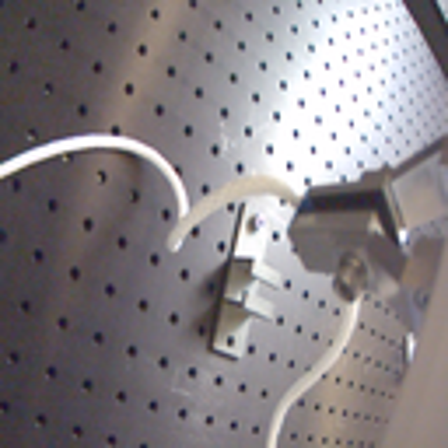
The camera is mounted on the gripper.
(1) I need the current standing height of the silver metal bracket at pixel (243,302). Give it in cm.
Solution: About 2.9 cm.
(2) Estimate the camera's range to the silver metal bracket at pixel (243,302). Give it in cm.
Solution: About 25.5 cm.
